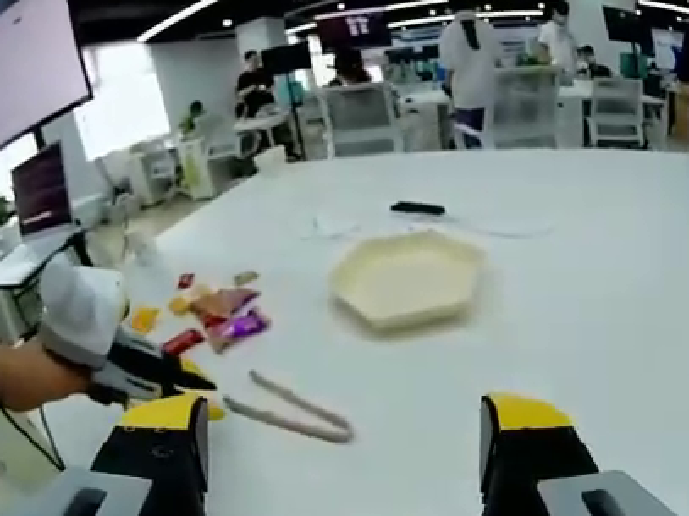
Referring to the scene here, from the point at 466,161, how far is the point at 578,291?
0.660 metres

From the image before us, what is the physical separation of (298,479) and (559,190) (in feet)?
2.425

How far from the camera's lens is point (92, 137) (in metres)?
3.965

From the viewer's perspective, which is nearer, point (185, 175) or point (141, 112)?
point (185, 175)

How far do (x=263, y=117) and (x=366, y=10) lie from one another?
209.4 centimetres

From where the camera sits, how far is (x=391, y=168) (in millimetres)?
1034

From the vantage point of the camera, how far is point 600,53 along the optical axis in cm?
348.7

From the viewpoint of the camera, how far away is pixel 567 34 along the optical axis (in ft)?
9.177

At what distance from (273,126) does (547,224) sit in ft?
12.354

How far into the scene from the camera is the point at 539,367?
0.316 metres

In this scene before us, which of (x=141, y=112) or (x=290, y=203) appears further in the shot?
(x=141, y=112)

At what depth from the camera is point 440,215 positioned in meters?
0.671

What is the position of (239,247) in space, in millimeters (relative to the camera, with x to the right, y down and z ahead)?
(-218, -19, 724)

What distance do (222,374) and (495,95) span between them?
167.4 cm

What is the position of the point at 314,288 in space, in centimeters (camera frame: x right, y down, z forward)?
(-4.6, 4.6, 53.7)

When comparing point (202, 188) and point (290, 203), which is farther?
point (202, 188)

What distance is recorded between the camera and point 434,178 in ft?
2.879

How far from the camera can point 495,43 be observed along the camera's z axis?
1953 mm

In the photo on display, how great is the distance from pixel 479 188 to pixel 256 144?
3.555 metres

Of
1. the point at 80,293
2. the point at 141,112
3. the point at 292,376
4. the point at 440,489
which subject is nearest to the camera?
the point at 80,293

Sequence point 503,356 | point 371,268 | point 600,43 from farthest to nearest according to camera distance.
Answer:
point 600,43
point 371,268
point 503,356

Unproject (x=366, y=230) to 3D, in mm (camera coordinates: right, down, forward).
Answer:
(42, -51, 678)

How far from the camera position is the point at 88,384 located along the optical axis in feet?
0.725
